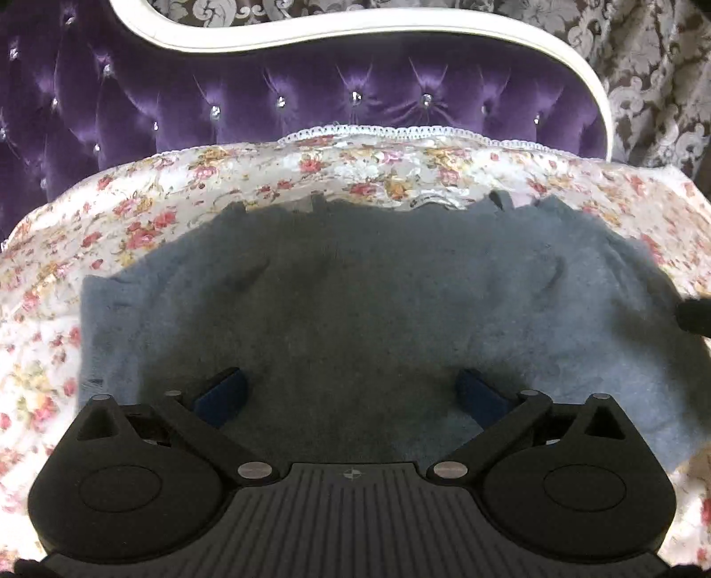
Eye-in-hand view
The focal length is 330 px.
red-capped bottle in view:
False.
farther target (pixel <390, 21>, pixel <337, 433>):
Pixel <390, 21>.
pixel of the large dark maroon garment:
Not visible.
